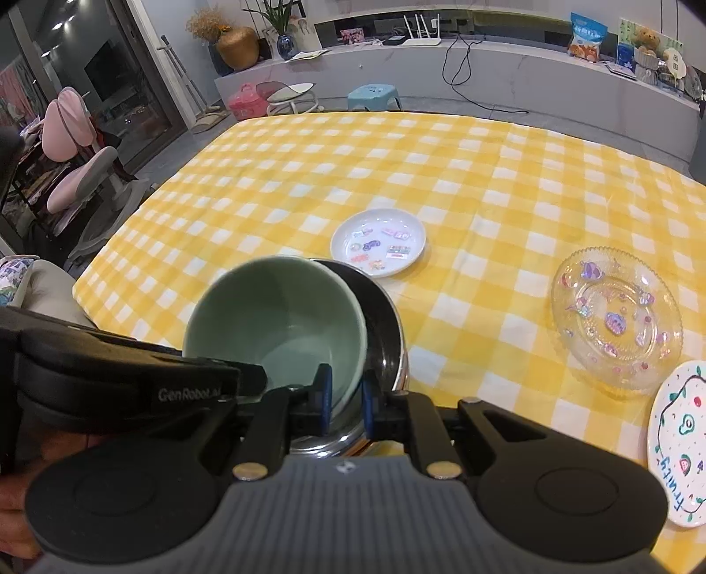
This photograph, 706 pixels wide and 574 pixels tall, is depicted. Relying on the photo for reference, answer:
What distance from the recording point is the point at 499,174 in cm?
37.5

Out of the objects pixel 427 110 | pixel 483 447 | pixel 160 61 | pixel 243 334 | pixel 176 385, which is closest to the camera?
pixel 483 447

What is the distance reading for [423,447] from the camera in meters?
0.064

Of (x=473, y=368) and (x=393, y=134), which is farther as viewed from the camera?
(x=393, y=134)

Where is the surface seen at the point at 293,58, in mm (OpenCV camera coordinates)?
(-352, -1511, 1672)

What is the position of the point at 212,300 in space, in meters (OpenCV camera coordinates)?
(-0.070, 0.001, 0.159)

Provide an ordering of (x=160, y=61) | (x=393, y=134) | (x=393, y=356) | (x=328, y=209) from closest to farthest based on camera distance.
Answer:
1. (x=393, y=356)
2. (x=328, y=209)
3. (x=393, y=134)
4. (x=160, y=61)

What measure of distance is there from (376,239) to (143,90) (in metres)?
2.964

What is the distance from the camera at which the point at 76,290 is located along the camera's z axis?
0.480 meters

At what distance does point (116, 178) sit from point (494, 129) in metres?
1.969

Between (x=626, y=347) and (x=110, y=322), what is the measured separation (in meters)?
0.614

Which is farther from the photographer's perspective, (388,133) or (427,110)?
(427,110)

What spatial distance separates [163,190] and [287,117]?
0.318m

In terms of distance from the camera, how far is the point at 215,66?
200.2 cm

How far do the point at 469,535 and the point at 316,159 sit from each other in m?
0.527

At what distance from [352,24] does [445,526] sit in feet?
7.491

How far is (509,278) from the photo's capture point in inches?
11.12

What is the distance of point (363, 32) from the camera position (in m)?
1.552

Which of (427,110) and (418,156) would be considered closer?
(418,156)

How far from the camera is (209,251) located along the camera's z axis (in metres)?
0.416

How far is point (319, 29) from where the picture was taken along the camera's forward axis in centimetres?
163.6

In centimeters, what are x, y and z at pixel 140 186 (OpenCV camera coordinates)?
(-120.9, -64.6, 156.0)

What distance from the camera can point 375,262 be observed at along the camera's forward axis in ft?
1.078
